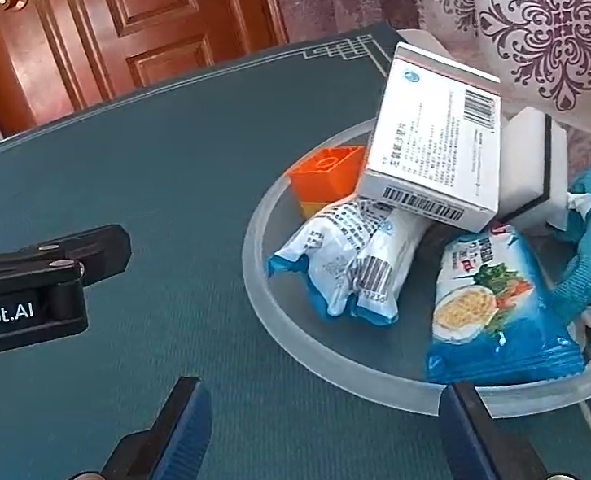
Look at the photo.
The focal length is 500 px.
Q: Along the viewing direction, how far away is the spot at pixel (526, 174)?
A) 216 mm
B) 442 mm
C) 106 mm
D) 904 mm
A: A)
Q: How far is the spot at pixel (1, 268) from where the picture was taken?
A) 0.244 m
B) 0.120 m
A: B)
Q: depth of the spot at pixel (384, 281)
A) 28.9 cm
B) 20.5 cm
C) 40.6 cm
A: B)
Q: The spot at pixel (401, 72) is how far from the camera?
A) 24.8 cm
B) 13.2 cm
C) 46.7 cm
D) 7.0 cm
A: A)
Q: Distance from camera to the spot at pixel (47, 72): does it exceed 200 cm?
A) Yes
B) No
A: B)
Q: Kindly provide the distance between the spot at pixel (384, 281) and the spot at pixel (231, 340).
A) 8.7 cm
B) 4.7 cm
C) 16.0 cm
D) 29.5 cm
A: A)
